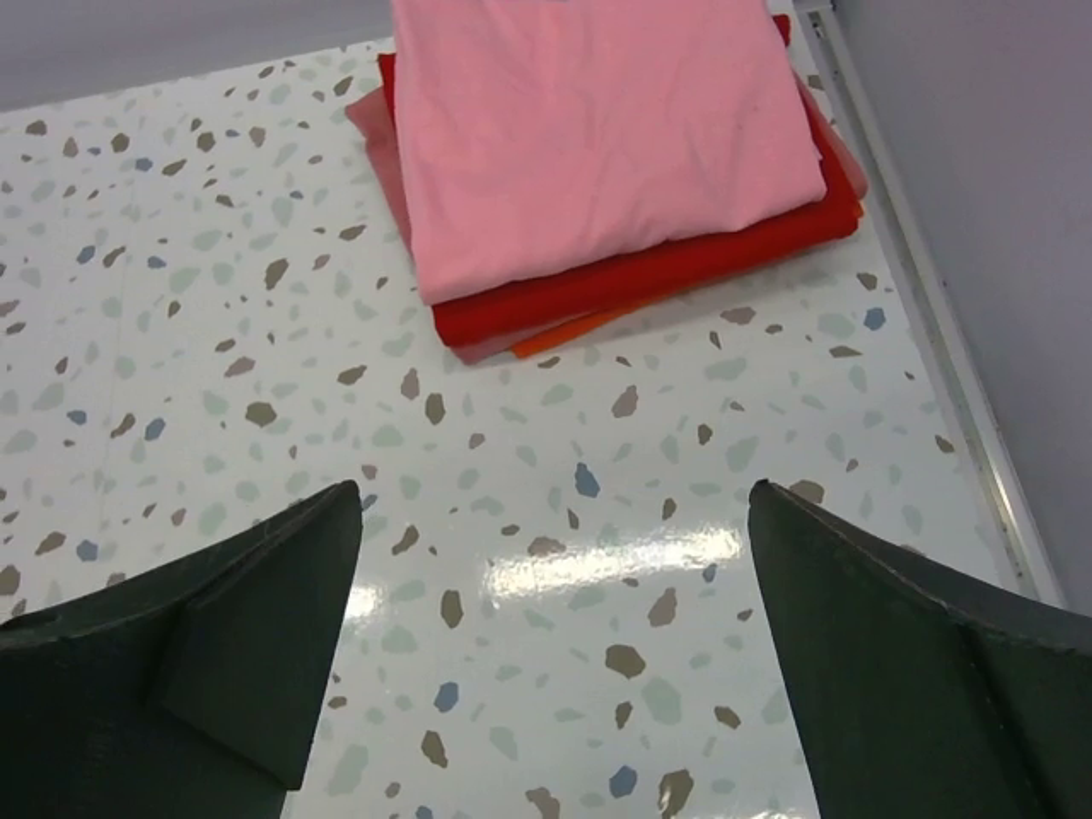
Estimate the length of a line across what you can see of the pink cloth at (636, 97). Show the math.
Real span: about 21.9 cm
Edge pixels: (401, 155), (788, 61)
Apparent span = sqrt((788 - 401)^2 + (155 - 61)^2) = 398 px
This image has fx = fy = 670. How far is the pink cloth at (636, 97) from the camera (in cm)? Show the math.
Depth = focal length * real span / apparent span = 670 * 21.9 / 398 = 36.9 cm
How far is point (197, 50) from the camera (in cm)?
52.7
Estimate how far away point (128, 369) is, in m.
0.44
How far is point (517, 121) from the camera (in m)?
0.38
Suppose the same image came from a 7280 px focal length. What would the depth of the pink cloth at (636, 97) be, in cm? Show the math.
Depth = focal length * real span / apparent span = 7280 * 21.9 / 398 = 400.6 cm
